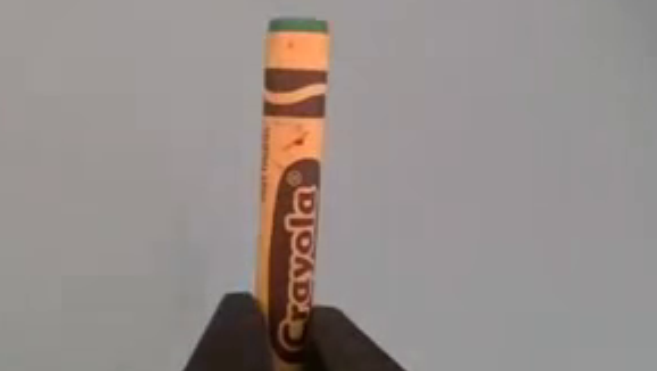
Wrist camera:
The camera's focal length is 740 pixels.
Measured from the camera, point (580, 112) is 232 mm away.
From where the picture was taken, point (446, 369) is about 205 mm away.
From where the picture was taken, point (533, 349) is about 212 mm away.
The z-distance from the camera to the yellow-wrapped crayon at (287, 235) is 97 mm.
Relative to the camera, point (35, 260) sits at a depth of 182 mm.
